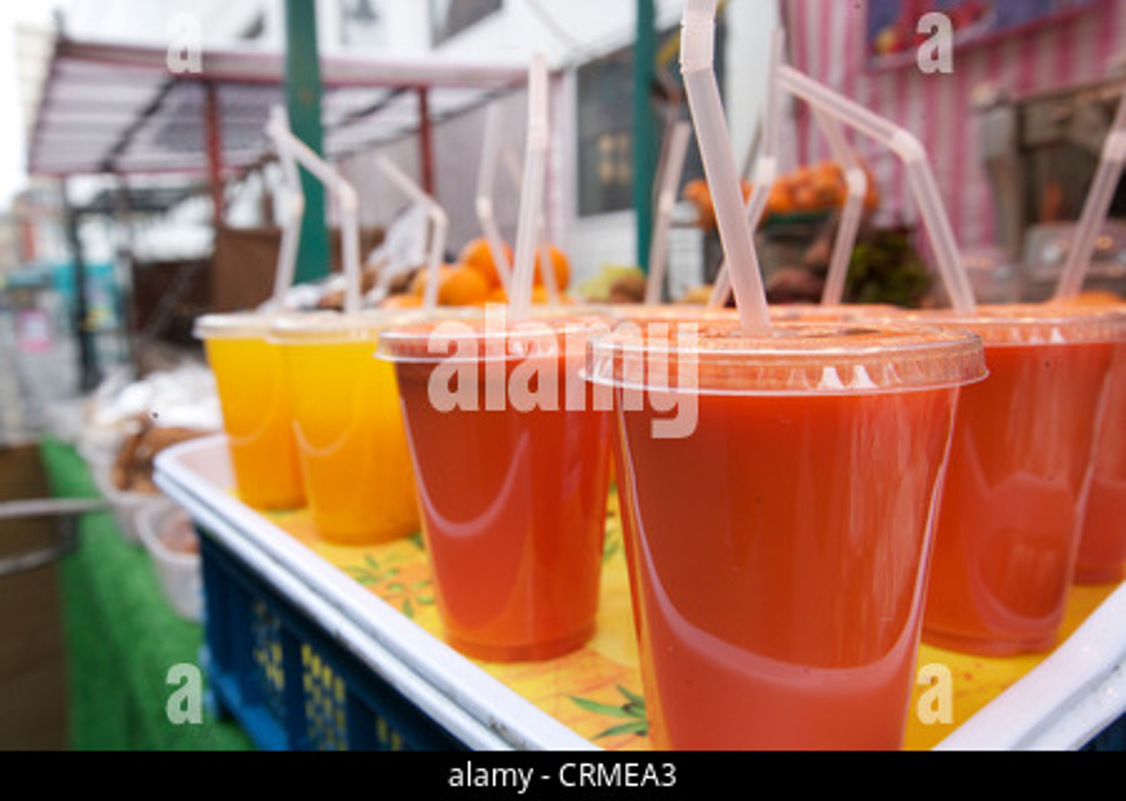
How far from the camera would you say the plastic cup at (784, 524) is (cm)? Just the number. 27.5
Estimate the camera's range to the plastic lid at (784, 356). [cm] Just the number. 26.7
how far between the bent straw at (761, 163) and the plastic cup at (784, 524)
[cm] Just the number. 16.0
